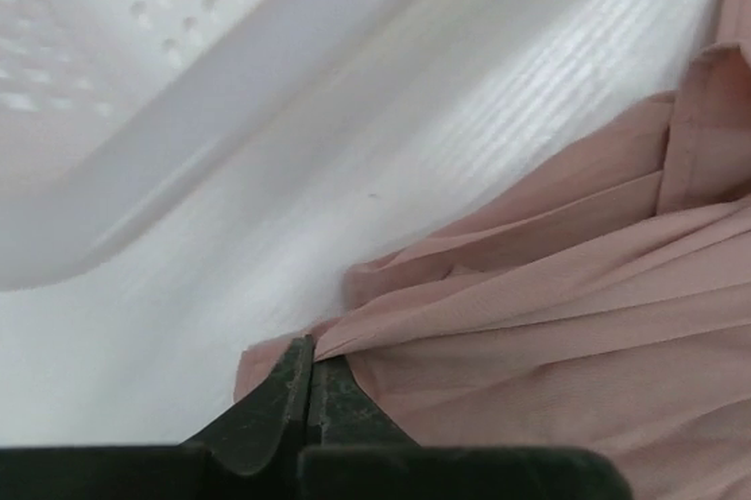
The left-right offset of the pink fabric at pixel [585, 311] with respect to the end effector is 76 millimeters right.
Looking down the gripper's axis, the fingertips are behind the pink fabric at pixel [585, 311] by 7 millimeters.
